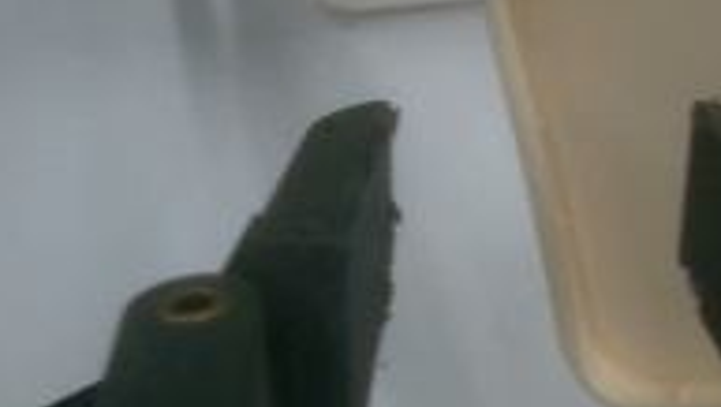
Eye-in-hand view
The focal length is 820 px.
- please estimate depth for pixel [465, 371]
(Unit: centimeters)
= 19.7
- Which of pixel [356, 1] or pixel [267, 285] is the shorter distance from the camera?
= pixel [267, 285]
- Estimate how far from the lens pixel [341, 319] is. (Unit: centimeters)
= 7.5
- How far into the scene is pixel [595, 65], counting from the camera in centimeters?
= 10.2
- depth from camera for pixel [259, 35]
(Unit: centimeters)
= 24.6
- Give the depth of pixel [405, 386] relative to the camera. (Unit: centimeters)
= 19.5
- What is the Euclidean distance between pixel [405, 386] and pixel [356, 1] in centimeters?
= 11.5
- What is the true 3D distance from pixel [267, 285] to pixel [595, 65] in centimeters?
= 5.3
